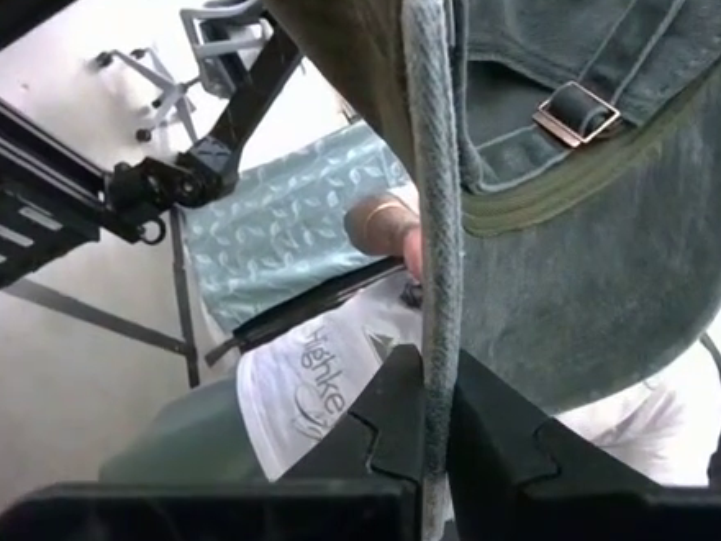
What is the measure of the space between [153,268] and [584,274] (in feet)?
7.815

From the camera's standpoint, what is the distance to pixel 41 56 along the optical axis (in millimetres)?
2256

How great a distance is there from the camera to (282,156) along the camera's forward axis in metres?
2.658

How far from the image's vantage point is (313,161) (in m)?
2.523

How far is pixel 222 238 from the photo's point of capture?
2.604m

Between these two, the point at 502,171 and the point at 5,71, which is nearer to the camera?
the point at 502,171

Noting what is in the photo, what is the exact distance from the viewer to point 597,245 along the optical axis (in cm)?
17.0

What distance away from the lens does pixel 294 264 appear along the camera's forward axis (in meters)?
2.449

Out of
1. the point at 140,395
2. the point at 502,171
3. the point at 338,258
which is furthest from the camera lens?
the point at 338,258

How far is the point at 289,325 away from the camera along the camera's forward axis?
2455 mm

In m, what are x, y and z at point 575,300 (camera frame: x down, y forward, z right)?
(0.010, 0.171, 0.071)

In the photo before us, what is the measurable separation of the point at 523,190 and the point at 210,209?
2.692 metres

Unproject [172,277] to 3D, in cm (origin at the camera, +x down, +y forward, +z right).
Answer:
(3.5, 244.4, -85.3)

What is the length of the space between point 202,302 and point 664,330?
254.5 cm

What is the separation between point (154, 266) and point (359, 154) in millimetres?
1032

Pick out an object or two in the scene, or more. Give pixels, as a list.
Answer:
- person (340, 376)

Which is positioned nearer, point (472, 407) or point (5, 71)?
point (472, 407)

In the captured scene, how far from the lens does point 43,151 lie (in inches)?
23.22
